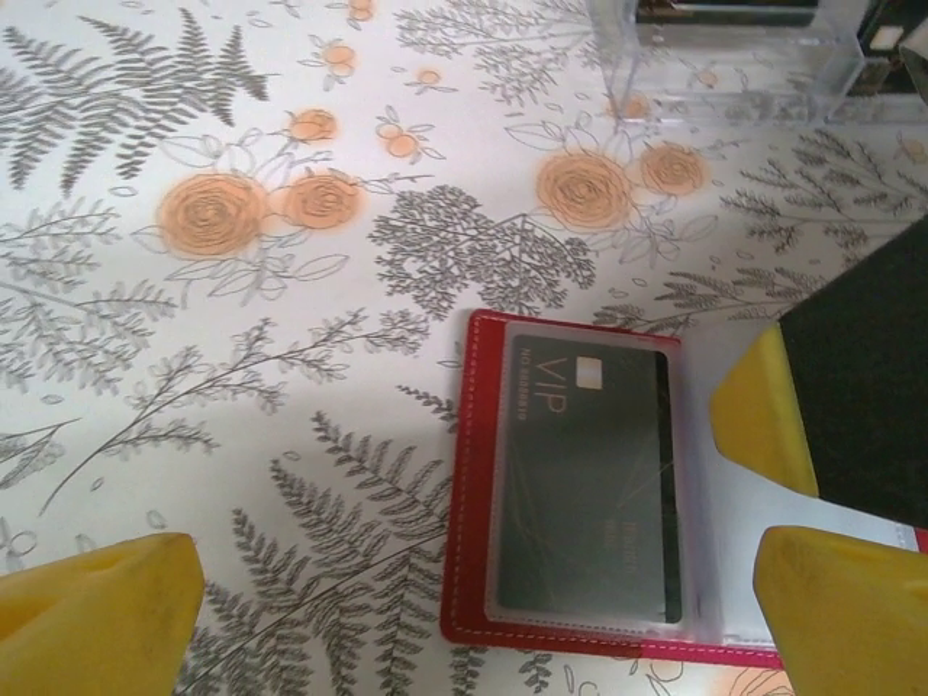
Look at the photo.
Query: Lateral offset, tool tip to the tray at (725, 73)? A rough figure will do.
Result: That's 5 in right.
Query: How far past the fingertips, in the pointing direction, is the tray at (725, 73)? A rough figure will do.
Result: 9 in more.
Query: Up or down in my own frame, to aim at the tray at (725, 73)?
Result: Up.
